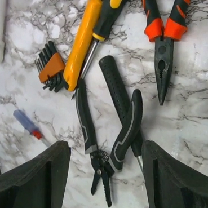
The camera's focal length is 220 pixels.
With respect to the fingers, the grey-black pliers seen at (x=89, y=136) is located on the left.
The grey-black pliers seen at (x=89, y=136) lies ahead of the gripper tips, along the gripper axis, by 9.3 cm.
